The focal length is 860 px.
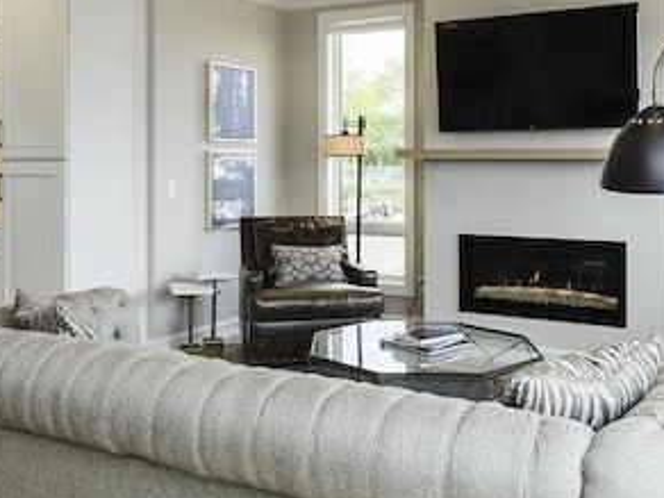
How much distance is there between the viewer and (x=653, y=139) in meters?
1.96

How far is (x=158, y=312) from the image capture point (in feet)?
19.0

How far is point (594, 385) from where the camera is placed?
2.03 m

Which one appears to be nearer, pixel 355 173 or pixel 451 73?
pixel 451 73

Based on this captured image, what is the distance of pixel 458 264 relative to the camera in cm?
576

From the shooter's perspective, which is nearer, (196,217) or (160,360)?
(160,360)

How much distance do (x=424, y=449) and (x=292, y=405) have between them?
1.07 ft

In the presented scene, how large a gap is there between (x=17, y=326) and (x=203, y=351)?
2.83 metres

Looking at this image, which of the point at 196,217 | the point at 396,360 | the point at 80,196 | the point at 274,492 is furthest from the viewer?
the point at 196,217

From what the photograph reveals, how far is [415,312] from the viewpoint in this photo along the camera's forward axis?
6.39 meters

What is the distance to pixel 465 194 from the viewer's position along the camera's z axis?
18.7 feet

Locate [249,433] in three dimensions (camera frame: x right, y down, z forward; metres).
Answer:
(-0.19, 0.41, 1.98)

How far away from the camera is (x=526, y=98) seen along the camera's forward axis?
211 inches

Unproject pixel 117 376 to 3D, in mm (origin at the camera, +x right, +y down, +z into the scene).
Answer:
(-548, 320, 2223)

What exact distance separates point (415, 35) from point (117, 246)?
2.66 meters

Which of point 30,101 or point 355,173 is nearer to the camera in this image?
point 30,101

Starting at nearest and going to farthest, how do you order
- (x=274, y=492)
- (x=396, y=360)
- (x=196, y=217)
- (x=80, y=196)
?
(x=274, y=492) → (x=396, y=360) → (x=80, y=196) → (x=196, y=217)

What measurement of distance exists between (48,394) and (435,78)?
13.0 ft

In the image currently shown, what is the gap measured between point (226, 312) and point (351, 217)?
1263 mm

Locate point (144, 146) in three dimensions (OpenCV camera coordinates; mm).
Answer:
(-1236, -675, 5588)

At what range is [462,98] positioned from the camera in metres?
5.58

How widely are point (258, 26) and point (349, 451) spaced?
515 cm

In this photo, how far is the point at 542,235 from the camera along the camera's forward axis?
543cm
